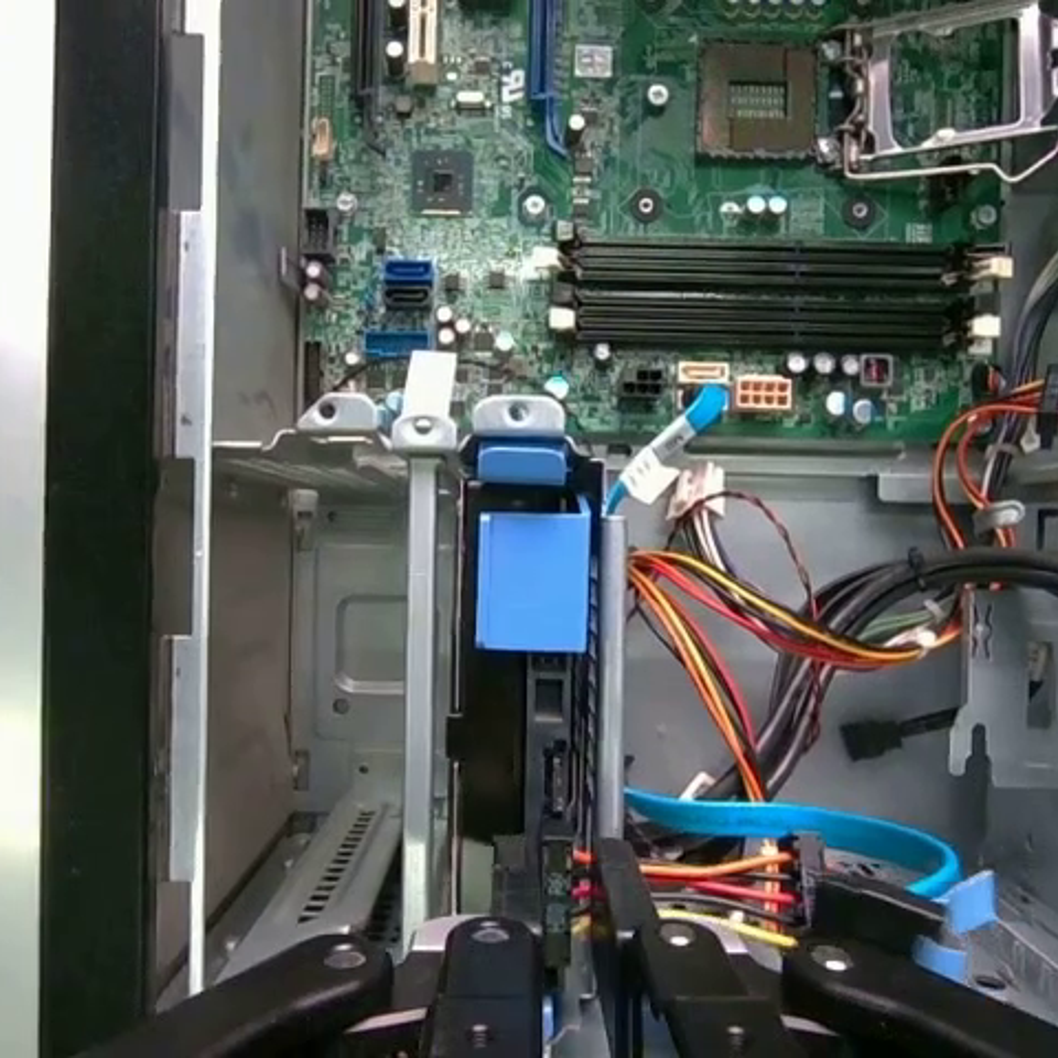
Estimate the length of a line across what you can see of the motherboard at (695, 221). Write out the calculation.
Physical size ≈ 24.2 cm
Endpoints: (305, 221), (1001, 221)
Size in pixels = 1001 - 305 = 696 px
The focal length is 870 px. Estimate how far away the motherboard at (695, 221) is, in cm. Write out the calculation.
Depth = focal length × physical size / size in pixels = 870 × 24.2 / 696 = 30.2 cm
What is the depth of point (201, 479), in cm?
15.7
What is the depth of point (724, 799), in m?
0.249
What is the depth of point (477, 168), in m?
0.305
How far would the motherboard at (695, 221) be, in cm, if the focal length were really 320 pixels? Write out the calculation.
Depth = focal length × physical size / size in pixels = 320 × 24.2 / 696 = 11.1 cm
